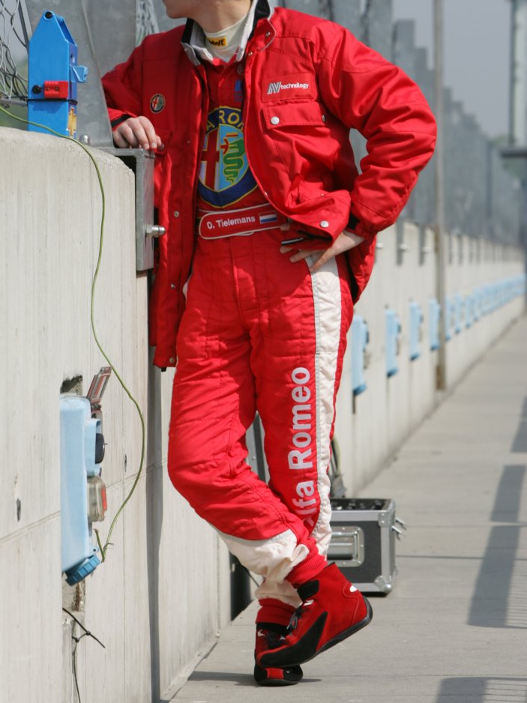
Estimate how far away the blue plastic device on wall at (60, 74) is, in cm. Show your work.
Edges: (59, 15), (55, 133)
True size: about 30.4 cm
Apparent size = sqrt((59 - 55)^2 + (133 - 15)^2) = 118 px
Focal length: about 2940 px
Distance from the camera = focal length * true size / apparent size = 2940 * 30.4 / 118 = 757.4 cm
